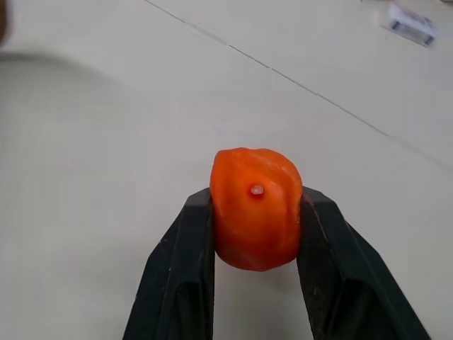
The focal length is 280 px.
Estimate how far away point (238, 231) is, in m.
0.08
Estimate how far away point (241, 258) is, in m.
0.08
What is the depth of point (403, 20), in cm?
33.2
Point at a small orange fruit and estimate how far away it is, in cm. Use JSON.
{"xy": [255, 170], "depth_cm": 8.0}
